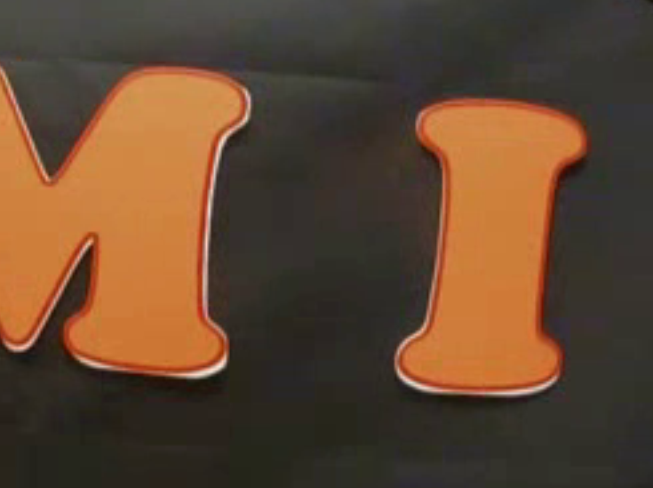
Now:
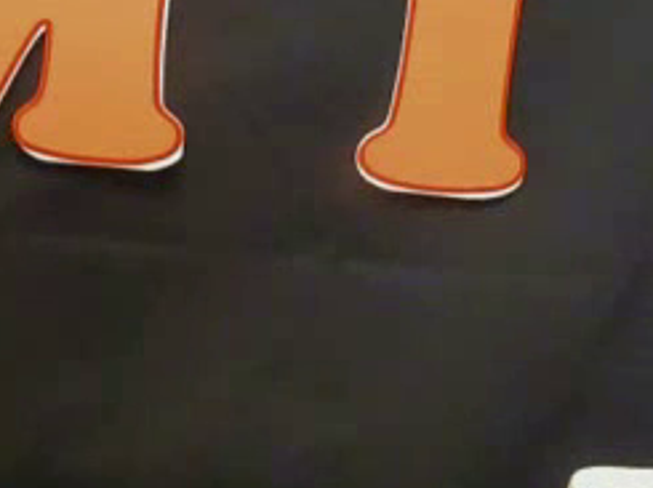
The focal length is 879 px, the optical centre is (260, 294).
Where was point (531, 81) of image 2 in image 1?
[565, 277]
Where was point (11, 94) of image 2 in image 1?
[61, 304]
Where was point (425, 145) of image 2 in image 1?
[462, 346]
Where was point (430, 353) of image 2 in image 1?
out of view
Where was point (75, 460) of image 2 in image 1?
out of view
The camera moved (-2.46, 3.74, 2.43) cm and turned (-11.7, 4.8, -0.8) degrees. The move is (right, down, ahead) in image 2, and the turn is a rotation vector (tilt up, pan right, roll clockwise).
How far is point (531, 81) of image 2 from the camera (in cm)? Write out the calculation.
Match in image 1: (565, 277)
Lens distortion: too large to triangulate
Estimated depth ≈ 66.1 cm
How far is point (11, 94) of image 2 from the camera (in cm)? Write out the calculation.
Match in image 1: (61, 304)
Lens distortion: too large to triangulate
Estimated depth ≈ 65.3 cm
